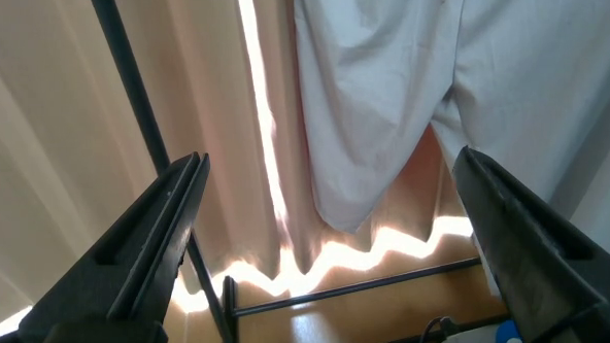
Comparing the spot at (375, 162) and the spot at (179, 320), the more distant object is the spot at (179, 320).
